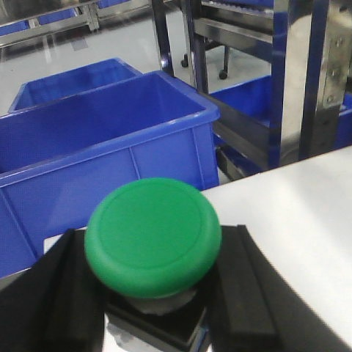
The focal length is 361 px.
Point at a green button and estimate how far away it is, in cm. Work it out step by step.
Pixel: (153, 237)
Edge pixels: (115, 292), (194, 187)
Size in pixels = sqrt((194 - 115)^2 + (292 - 187)^2) = 131 px
Physical size: about 3.7 cm
Distance = focal length * physical size / size in pixels = 361 * 3.7 / 131 = 10.2 cm
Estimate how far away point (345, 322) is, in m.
0.376
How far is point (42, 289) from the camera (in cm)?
8.4
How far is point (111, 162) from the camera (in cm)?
53.2
